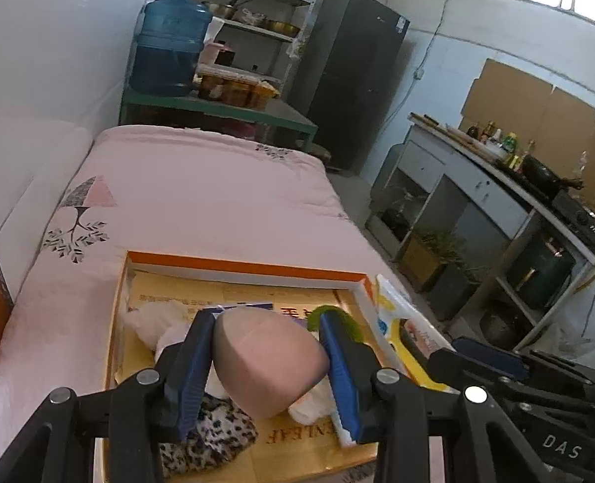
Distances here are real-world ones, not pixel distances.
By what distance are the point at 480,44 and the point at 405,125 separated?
942 millimetres

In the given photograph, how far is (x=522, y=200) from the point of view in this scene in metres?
0.979

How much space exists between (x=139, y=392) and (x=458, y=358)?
153 millimetres

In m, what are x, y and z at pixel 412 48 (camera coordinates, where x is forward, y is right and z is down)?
(2.031, 0.999, -1.586)

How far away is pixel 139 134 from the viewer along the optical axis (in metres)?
0.575

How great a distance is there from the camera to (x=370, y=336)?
1.163 ft

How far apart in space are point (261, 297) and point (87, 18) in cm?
49.3

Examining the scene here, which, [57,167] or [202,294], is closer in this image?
[202,294]

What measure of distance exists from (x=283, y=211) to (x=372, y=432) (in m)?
0.480

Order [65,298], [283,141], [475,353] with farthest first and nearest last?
[283,141], [65,298], [475,353]

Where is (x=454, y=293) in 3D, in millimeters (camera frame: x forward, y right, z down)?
(1281, 741, 242)

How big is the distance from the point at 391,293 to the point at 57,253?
1.132 ft

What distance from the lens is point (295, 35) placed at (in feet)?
6.112

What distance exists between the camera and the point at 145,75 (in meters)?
0.923

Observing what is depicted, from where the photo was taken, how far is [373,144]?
2538mm

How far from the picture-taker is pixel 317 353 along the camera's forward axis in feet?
0.339

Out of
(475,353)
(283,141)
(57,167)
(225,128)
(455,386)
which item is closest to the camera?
(455,386)

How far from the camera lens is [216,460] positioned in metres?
0.169

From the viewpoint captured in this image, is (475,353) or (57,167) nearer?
(475,353)

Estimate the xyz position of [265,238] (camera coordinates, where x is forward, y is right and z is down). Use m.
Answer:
(0.447, -0.047, -0.004)

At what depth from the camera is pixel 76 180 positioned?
1.301 ft

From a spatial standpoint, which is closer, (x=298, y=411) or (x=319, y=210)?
(x=298, y=411)

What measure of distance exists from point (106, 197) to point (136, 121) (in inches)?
35.96
